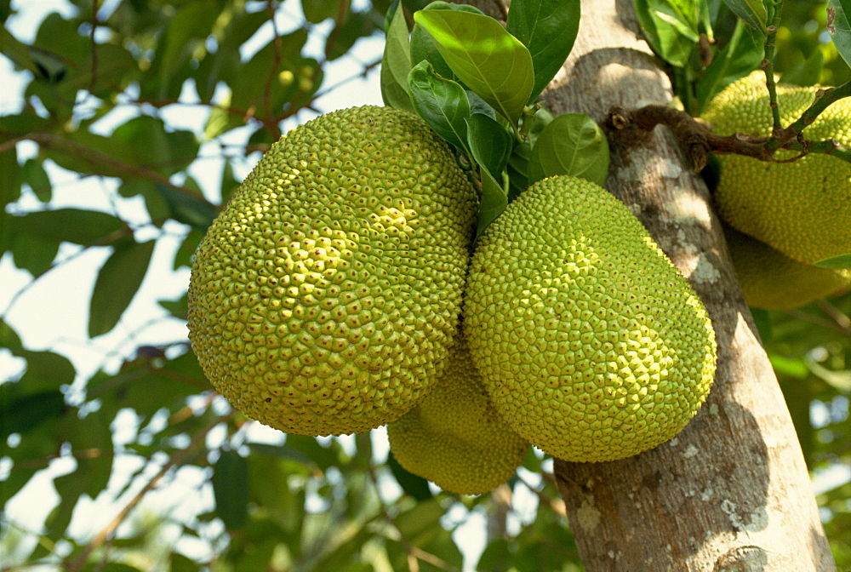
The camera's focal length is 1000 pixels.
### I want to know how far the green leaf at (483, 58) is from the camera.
100.3 cm

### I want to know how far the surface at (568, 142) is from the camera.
107.6 cm

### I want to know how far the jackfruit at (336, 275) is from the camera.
94.4 cm

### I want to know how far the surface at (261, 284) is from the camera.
94.5 cm

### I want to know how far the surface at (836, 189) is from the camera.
113.9 cm

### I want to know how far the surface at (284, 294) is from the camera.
93.6 cm

